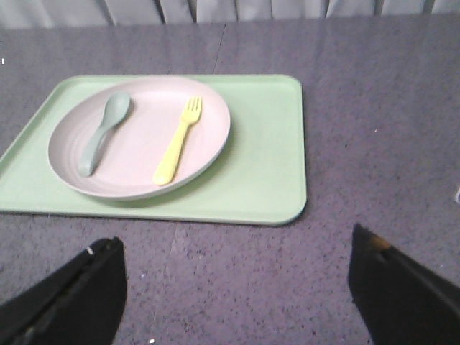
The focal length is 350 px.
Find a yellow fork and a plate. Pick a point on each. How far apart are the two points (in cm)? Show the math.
Yellow fork: pixel (165, 172), depth ≈ 41.5 cm
Plate: pixel (133, 150), depth ≈ 45.1 cm
Offset across the image ≈ 5.4 cm
Depth offset = 45.1 - 41.5 = 3.6 cm
Straight-line distance = sqrt(offset across the image^2 + depth offset^2) = sqrt(5.4^2 + 3.6^2) = 6.5 cm
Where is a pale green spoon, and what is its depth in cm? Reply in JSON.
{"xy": [117, 106], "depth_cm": 49.6}
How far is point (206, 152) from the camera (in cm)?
43.8
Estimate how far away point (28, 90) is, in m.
0.57
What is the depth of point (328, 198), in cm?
38.0
